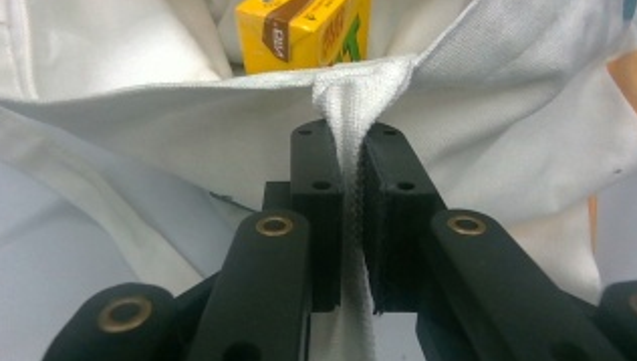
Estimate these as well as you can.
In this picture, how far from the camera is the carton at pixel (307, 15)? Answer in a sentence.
That's 18.9 centimetres.
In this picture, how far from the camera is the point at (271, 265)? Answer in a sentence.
That's 6.7 centimetres.
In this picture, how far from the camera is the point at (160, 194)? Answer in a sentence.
That's 26.0 centimetres.
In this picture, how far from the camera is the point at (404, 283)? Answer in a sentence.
That's 8.5 centimetres.
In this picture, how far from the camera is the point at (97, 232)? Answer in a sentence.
That's 25.2 centimetres.
